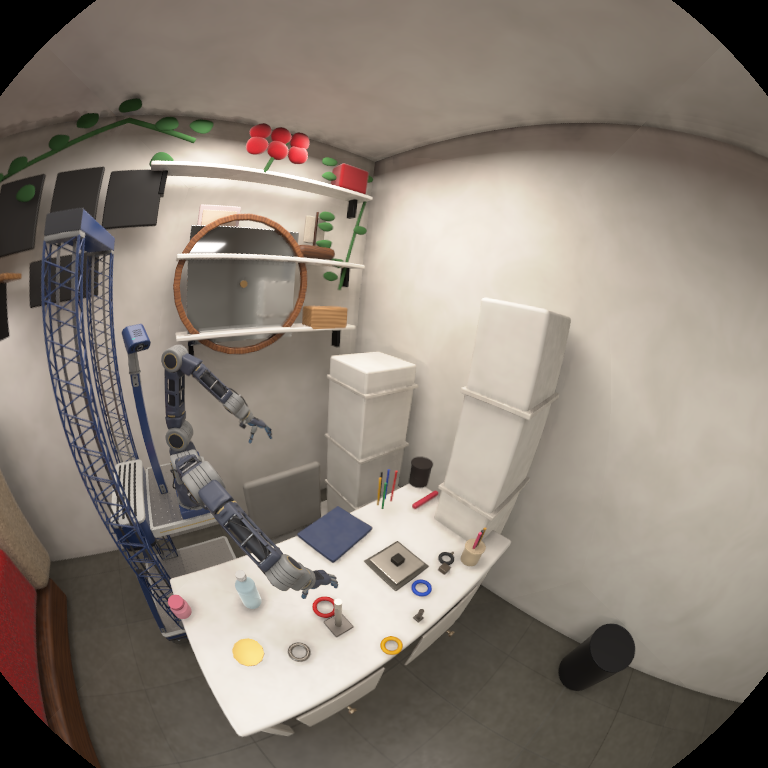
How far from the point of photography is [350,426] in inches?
63.36

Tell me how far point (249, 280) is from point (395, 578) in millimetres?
1530

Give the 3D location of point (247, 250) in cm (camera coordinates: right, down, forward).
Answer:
(-71.3, -69.7, 128.5)

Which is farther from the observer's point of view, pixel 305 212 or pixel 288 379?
pixel 288 379

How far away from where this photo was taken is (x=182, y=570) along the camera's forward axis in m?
1.174

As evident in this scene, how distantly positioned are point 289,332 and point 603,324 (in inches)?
63.58

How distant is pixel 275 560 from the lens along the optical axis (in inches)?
21.61

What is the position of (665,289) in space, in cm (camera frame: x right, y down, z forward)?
(110.5, -37.1, 70.6)

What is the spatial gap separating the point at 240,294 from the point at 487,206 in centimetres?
136.8

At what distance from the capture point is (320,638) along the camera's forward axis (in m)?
0.625

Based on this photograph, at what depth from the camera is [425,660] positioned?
1.051 m

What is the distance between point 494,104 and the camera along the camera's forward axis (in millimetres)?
827

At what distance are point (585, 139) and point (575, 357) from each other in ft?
3.473

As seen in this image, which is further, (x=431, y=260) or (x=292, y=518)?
(x=431, y=260)

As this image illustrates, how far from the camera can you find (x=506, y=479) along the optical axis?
958 millimetres

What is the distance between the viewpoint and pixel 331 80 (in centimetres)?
77.2

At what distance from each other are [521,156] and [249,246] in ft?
4.842

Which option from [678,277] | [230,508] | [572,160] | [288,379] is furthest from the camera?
[288,379]

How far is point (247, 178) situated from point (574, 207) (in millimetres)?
1622

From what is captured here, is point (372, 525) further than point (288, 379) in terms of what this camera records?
No

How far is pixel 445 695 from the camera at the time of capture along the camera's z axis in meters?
0.830

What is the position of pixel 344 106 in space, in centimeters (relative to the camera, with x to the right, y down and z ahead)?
(-20.6, -144.8, 100.5)

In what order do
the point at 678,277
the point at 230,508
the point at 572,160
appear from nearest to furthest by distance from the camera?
the point at 230,508 → the point at 678,277 → the point at 572,160
